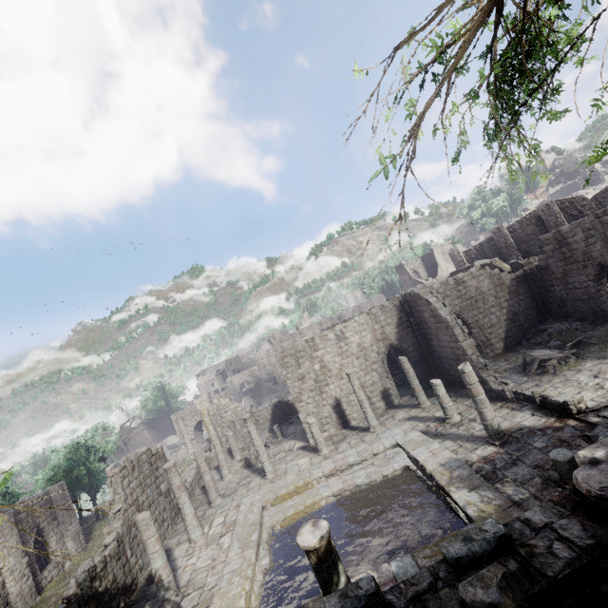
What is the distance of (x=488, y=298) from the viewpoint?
75.4ft

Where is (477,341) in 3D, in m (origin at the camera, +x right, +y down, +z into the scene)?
(12.90, 2.79, 22.62)

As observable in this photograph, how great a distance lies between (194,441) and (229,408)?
13.0 meters

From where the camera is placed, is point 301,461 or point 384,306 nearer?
point 301,461

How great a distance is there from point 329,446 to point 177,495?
8999mm

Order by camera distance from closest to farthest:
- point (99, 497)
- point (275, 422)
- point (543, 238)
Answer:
point (543, 238) < point (275, 422) < point (99, 497)

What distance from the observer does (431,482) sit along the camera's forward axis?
38.4 feet

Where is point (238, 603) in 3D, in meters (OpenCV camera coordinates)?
(-2.03, 9.35, 9.48)

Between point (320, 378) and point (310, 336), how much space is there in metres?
3.10

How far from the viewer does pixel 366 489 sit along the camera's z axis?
13.5 metres

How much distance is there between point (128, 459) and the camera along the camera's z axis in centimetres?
1600

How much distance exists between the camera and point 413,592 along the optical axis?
2842 millimetres

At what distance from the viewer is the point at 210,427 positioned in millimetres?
29219

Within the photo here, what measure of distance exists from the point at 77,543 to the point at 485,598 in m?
34.0

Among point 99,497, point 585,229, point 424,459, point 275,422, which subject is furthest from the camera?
point 99,497

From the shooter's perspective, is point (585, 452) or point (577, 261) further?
point (577, 261)

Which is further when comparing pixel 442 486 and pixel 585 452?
pixel 442 486

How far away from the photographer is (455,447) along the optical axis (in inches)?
519

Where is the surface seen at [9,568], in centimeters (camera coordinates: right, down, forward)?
(-1866, 1674, 1923)

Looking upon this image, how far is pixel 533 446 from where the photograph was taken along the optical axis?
11094 millimetres

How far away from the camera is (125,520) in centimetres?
1412

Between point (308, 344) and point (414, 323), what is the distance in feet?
26.1

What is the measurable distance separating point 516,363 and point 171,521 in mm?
23034
